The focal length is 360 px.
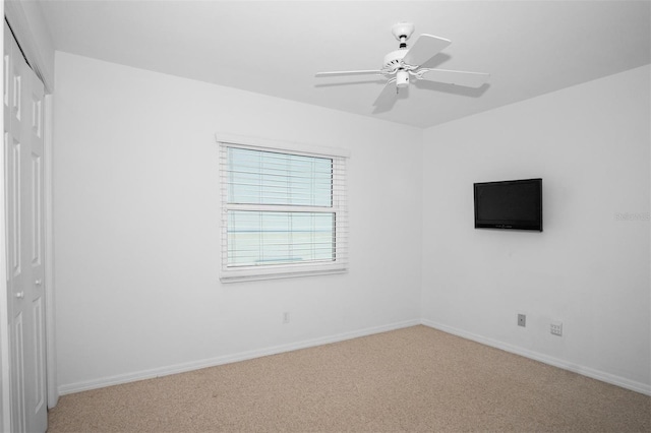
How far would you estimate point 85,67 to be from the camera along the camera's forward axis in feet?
9.18

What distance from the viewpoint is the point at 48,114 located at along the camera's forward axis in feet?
8.26

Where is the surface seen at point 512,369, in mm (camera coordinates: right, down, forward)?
(1696, 1391, 3291)

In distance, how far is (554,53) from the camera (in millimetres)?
2654

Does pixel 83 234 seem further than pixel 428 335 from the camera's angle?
No

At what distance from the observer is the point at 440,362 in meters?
3.45

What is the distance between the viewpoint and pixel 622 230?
9.84ft

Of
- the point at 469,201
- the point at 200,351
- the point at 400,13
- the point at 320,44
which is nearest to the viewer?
the point at 400,13

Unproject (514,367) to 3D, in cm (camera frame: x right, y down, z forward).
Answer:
(174, 139, 334)

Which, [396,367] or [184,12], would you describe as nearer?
[184,12]

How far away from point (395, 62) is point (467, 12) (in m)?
0.54

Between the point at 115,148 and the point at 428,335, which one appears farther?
the point at 428,335

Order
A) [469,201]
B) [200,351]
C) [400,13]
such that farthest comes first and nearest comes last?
1. [469,201]
2. [200,351]
3. [400,13]

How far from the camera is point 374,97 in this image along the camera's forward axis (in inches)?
144

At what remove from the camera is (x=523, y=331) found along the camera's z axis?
12.0ft

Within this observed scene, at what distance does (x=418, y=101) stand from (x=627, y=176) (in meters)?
1.90

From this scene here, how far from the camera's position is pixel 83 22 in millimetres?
2318

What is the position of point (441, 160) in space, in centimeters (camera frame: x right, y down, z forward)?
(146, -71, 455)

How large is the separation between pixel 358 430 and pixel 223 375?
1345mm

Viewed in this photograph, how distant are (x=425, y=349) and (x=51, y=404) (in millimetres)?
3219

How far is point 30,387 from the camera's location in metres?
2.04

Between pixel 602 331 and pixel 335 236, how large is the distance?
2.60 m

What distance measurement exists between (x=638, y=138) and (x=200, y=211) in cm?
370
